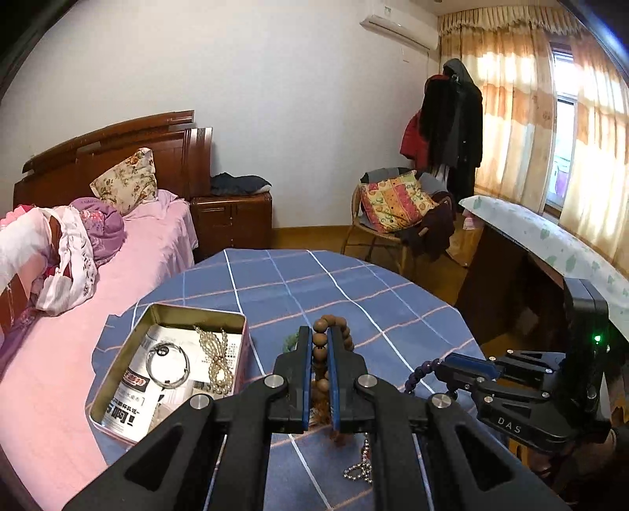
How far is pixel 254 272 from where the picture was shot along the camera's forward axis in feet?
1.487

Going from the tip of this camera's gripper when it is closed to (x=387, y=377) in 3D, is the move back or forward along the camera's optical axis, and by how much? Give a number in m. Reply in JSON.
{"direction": "forward", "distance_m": 0.155}

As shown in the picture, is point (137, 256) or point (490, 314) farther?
point (490, 314)

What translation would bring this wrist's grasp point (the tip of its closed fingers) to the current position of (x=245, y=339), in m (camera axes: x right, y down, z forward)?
(-0.086, 0.047, 0.145)

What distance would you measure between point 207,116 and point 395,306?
5.812 feet

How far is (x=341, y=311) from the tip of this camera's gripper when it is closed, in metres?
0.261

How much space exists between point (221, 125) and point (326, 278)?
5.283 ft

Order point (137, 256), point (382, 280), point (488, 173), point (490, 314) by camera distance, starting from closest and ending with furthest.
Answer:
point (382, 280)
point (137, 256)
point (490, 314)
point (488, 173)

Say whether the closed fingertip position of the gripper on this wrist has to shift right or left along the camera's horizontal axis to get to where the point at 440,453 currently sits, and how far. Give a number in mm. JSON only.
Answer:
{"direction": "right", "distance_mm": 35}

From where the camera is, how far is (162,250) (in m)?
0.823

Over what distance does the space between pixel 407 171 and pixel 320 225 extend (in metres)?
0.950

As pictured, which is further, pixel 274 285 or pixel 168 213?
pixel 168 213

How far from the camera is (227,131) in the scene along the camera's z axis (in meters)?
1.471

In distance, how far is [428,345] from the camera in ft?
1.083

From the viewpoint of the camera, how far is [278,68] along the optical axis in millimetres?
1331

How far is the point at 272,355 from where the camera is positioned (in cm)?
30.3

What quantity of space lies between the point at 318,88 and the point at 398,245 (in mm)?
1403

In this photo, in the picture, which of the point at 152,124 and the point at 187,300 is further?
the point at 152,124

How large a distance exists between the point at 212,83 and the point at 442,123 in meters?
1.707

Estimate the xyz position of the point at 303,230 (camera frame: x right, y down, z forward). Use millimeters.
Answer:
(-120, -366, 2131)

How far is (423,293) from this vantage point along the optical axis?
447 millimetres

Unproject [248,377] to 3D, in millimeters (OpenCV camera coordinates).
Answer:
(-83, 128, 266)

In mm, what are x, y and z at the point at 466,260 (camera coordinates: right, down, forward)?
(1361, -100, 1899)

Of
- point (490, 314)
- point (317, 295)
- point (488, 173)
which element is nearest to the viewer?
point (317, 295)

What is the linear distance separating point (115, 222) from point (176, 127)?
90.7 centimetres

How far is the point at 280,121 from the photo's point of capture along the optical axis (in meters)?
1.574

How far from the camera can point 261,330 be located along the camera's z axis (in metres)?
0.338
